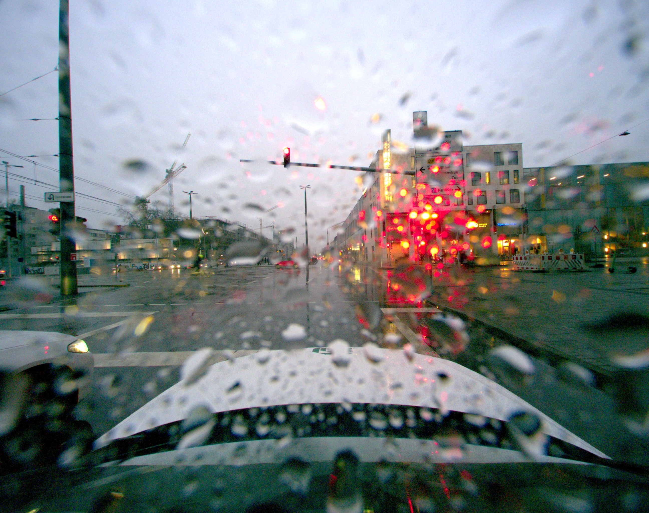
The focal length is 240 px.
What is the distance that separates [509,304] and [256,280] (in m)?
12.7

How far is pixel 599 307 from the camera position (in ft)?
18.9

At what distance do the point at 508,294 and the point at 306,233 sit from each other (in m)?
39.6

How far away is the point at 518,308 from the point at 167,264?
75.3m

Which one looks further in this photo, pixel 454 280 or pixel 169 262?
pixel 169 262

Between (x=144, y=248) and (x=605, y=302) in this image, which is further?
(x=144, y=248)

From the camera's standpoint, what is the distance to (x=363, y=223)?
2437 inches

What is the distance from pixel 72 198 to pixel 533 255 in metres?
24.3

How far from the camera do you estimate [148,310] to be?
6.69m

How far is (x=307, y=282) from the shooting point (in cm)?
1382

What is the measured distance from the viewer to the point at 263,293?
10081 mm

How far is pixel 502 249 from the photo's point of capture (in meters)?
50.1

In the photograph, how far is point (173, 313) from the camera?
6767 millimetres

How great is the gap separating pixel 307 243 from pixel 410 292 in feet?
121

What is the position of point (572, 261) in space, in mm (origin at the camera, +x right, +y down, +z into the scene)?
(14707, 365, 14660)

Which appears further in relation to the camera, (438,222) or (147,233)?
(147,233)

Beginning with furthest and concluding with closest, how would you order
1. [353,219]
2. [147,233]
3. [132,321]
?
[147,233], [353,219], [132,321]

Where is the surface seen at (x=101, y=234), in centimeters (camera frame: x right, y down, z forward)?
(-1012, -92, 1078)

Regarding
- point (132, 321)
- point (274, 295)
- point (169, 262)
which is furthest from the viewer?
point (169, 262)

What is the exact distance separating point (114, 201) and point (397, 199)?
502 inches

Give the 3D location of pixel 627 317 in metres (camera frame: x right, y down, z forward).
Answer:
(5.87, 1.22, 4.78)

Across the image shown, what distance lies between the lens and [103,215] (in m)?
10.8

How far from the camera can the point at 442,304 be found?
23.3 feet
